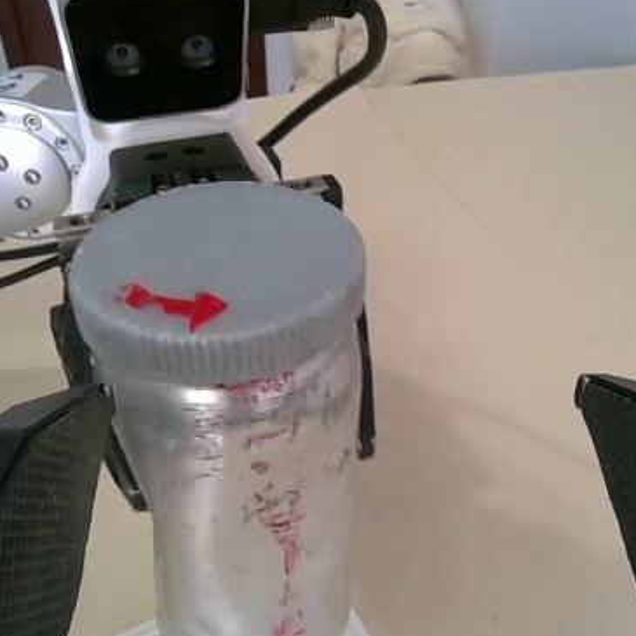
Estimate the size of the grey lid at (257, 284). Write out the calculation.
Physical size ≈ 4.5 cm
Opposite edges: (68, 284), (363, 284)
Apparent size = 363 - 68 = 295 px
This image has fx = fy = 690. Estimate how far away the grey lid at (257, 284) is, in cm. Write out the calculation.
Depth = focal length · physical size / apparent size = 690 · 4.5 / 295 = 10.5 cm
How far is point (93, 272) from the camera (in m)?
0.11
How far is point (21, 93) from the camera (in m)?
0.24
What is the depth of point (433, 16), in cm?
106.7
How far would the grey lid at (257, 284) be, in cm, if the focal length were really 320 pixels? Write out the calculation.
Depth = focal length · physical size / apparent size = 320 · 4.5 / 295 = 4.9 cm
